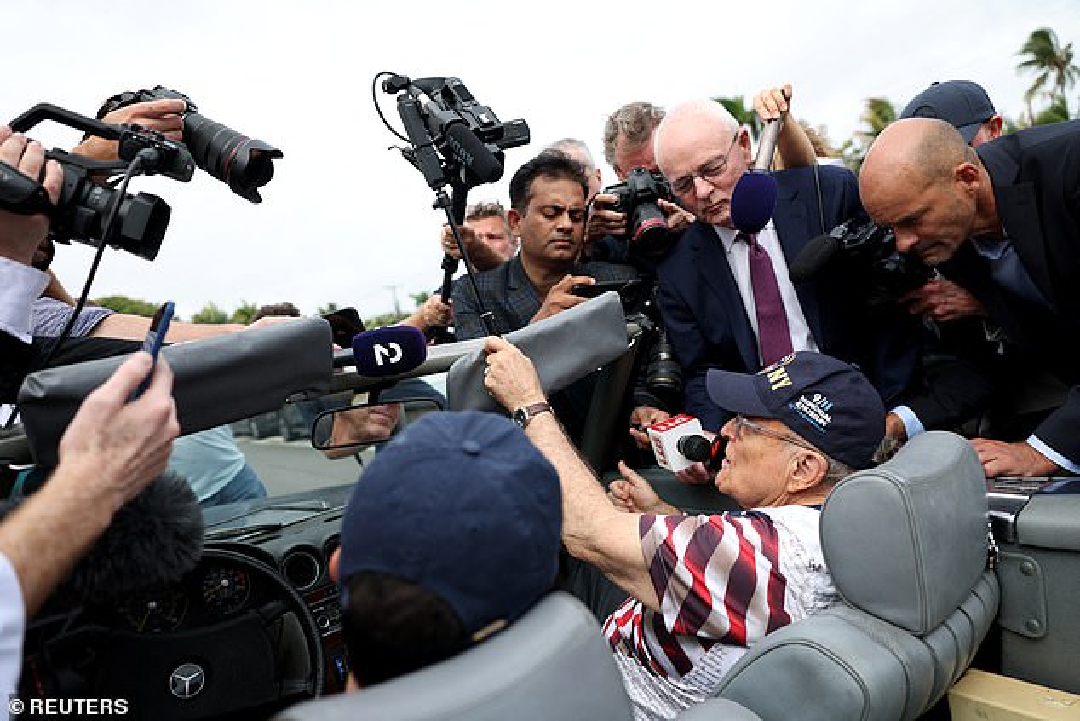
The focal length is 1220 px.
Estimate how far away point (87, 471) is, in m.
1.170
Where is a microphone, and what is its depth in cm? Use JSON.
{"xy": [143, 542], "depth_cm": 123.0}
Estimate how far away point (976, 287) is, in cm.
198.9
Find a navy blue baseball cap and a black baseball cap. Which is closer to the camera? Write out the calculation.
Navy blue baseball cap: pixel (459, 517), depth ≈ 106.0 cm
Black baseball cap: pixel (810, 403), depth ≈ 160.4 cm
Compare the depths: 106.0 < 160.4
Closer: navy blue baseball cap
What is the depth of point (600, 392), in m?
1.947
